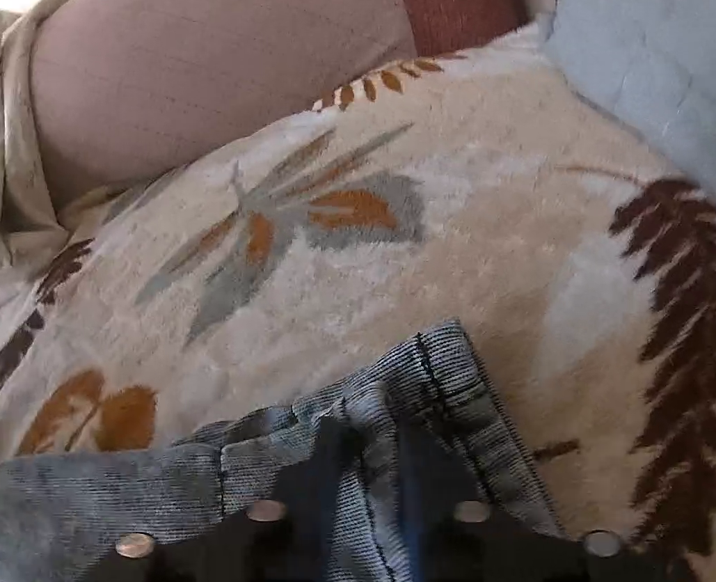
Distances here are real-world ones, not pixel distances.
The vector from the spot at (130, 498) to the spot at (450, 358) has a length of 13.6 centimetres.
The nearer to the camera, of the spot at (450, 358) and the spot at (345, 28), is the spot at (450, 358).
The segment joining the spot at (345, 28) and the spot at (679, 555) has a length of 36.6 centimetres.
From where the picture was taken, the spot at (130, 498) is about 13.9 centimetres away.
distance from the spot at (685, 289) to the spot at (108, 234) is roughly 35.7 centimetres
